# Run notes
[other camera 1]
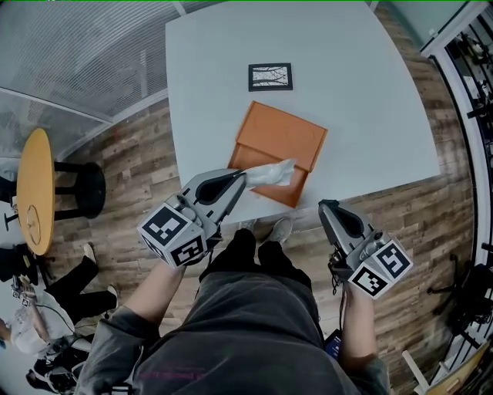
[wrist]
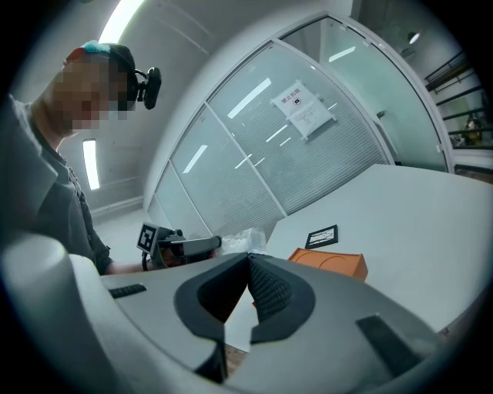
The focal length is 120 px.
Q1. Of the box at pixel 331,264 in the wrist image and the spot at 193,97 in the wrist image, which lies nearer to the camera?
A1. The box at pixel 331,264 in the wrist image

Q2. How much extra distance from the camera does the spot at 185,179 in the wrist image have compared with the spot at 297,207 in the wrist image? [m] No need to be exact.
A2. 0.6 m

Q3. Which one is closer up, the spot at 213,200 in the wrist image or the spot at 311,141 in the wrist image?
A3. The spot at 311,141 in the wrist image

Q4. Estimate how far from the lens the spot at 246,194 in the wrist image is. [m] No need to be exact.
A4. 1.2 m

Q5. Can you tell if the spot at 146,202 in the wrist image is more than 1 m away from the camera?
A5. Yes

